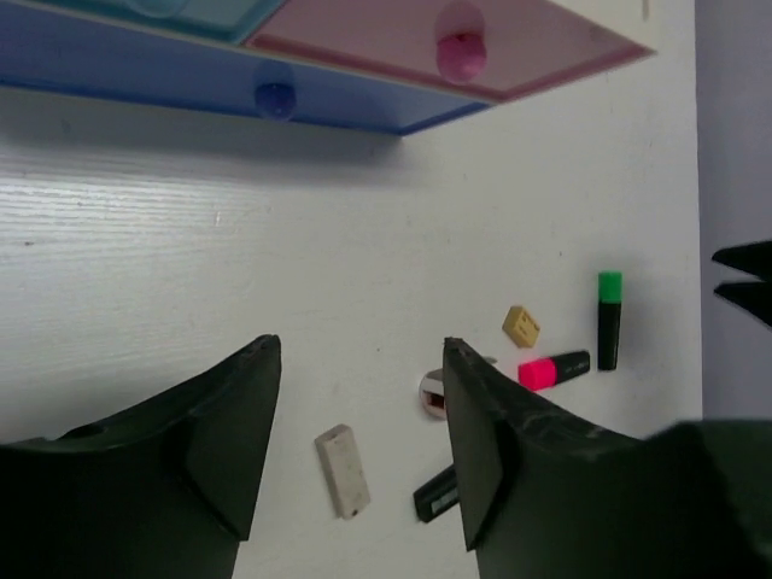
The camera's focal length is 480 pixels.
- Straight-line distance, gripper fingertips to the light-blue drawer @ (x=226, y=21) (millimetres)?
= 112
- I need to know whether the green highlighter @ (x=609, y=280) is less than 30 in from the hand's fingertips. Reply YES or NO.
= YES
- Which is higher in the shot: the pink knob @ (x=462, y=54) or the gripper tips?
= the pink knob @ (x=462, y=54)
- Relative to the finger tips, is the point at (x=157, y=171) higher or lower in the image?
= higher
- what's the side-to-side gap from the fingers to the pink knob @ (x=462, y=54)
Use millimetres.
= right: 36
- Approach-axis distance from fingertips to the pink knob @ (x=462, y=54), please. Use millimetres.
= 98
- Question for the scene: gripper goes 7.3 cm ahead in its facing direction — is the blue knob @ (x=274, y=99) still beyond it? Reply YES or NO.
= YES
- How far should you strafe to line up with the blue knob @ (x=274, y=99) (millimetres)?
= left: 42
